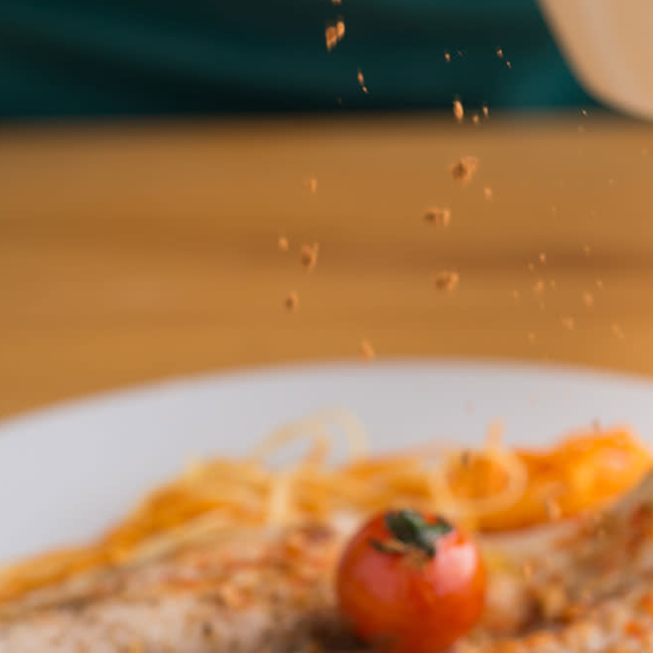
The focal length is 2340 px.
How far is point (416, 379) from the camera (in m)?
0.489
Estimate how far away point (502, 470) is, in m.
0.468
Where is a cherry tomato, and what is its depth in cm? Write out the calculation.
Pixel: (410, 584)
Opposite edges: (338, 562), (481, 606)
Size in pixels = √((481 − 338)² + (606 − 562)²) = 150 px
Real size ≈ 2.7 cm
Distance = focal length × real size / size in pixels = 2340 × 2.7 / 150 = 42.1 cm
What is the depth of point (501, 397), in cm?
48.3
